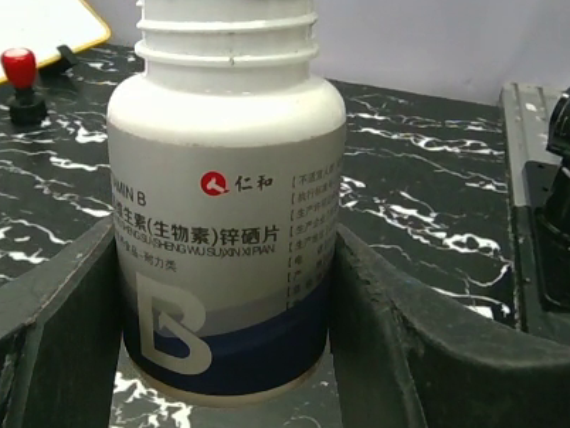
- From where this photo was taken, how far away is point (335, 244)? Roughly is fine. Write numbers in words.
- thirteen centimetres
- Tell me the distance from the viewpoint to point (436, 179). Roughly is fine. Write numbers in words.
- fifty-five centimetres
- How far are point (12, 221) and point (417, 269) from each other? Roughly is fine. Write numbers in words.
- thirty-three centimetres
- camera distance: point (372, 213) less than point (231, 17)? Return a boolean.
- false
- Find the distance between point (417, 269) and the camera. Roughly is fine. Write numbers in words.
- forty-five centimetres
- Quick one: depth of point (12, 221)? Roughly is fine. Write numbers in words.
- forty-five centimetres
